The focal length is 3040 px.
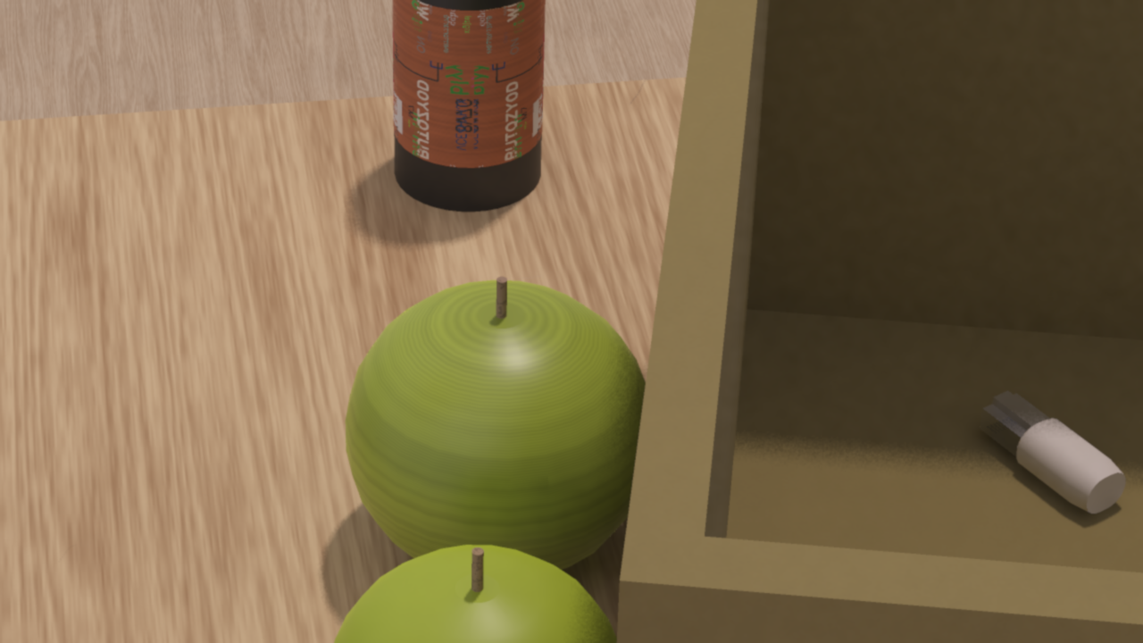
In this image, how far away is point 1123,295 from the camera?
0.808 metres

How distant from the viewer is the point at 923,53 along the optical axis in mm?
771

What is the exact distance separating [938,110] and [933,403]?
7.6 centimetres

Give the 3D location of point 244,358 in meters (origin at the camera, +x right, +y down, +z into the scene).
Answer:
(-0.086, 0.010, 0.803)

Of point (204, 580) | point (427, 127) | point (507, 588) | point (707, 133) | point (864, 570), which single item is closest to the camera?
point (864, 570)

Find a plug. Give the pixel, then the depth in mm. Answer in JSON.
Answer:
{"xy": [1054, 453], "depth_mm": 756}

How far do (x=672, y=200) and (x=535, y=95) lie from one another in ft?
1.267

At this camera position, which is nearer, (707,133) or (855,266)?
(707,133)

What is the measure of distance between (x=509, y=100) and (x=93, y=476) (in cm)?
16.6

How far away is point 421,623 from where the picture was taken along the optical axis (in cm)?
63.3

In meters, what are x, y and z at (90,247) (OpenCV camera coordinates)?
(-0.133, -0.020, 0.843)

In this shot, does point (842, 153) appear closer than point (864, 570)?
No

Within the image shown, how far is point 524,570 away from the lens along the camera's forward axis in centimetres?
64.6

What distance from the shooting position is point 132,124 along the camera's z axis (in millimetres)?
896

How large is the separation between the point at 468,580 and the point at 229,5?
221.4 centimetres

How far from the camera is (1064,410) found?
0.789m

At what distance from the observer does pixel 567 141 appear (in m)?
0.894

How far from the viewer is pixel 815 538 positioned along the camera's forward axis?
0.744 meters
